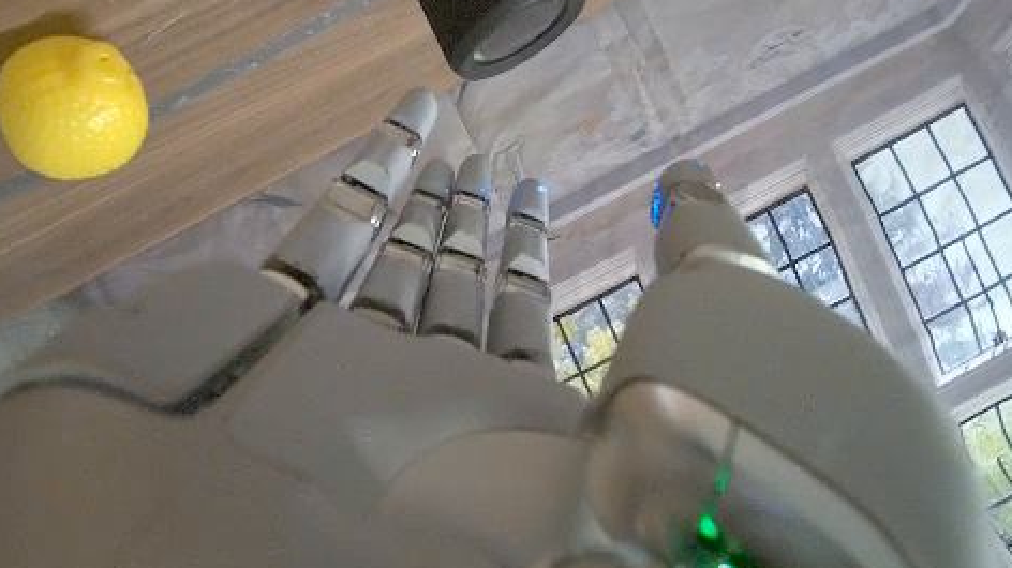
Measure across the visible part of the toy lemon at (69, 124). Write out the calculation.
Actual size ≈ 6.5 cm
Opposite edges: (69, 33), (69, 178)
Size in pixels = 178 - 33 = 145 px
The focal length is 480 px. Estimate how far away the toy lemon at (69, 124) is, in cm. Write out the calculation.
Distance from the camera = focal length · actual size / size in pixels = 480 · 6.5 / 145 = 21.5 cm
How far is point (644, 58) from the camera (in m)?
0.588
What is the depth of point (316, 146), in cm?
53.0
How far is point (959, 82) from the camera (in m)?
0.585
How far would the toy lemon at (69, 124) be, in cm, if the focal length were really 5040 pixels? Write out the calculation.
Distance from the camera = focal length · actual size / size in pixels = 5040 · 6.5 / 145 = 225.9 cm
